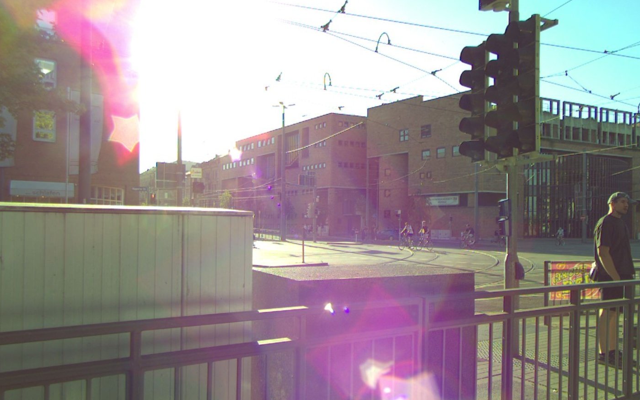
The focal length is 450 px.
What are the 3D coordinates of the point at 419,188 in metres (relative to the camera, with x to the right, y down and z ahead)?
(15.06, -1.65, 70.53)

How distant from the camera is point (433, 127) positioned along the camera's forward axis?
6923 cm

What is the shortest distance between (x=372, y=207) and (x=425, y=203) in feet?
30.0

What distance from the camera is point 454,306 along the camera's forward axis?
8.80 m

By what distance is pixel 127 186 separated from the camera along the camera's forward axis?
26.6m

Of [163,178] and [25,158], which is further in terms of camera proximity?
[163,178]

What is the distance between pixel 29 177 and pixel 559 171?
6682cm

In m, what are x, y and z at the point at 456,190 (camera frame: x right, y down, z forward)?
(19.98, -1.31, 68.36)

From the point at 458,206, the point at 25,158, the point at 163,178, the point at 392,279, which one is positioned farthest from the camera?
the point at 458,206

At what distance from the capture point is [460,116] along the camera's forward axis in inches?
210

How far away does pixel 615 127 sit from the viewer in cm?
7714

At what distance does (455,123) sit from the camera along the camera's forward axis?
5660 mm

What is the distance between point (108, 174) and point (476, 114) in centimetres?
2523

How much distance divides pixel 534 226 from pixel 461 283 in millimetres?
61422

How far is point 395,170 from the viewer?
74746 mm

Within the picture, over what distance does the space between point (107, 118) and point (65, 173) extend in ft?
12.9

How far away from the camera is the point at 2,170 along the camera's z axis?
23.1m

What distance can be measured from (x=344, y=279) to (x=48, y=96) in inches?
379

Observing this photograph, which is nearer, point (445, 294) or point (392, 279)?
point (445, 294)

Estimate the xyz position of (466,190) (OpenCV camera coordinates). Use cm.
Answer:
(2039, -124, 6524)

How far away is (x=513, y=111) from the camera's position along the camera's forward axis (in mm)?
4921

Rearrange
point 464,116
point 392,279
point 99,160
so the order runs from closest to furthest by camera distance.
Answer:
1. point 464,116
2. point 392,279
3. point 99,160

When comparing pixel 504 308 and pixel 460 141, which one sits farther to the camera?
pixel 504 308
